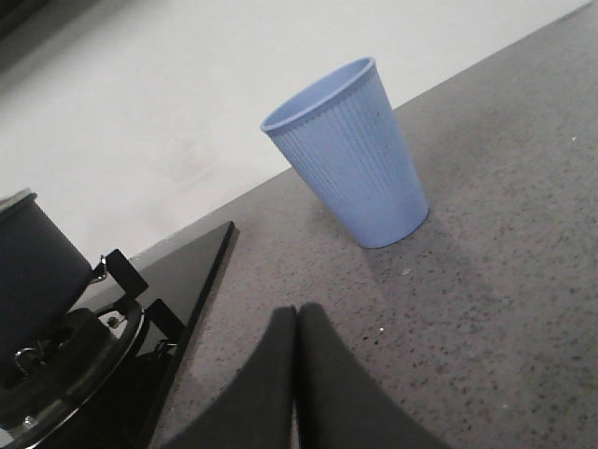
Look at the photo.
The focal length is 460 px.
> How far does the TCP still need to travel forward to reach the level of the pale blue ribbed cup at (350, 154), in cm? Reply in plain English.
Along the gripper's pointing direction, the pale blue ribbed cup at (350, 154) lies ahead of the fingertips by 16.4 centimeters.
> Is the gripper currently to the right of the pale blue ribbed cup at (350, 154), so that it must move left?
no
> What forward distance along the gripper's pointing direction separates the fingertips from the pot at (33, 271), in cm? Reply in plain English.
Ignoring sideways offset, the pot at (33, 271) is ahead of the fingertips along the gripper's pointing direction by 20.3 centimeters.
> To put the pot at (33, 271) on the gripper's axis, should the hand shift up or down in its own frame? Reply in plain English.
In the end effector's frame, pointing straight at the pot at (33, 271) requires the gripper to move down.
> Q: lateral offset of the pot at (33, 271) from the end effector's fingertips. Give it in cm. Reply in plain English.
Relative to the jaws, the side-to-side position of the pot at (33, 271) is 19.7 centimeters left.
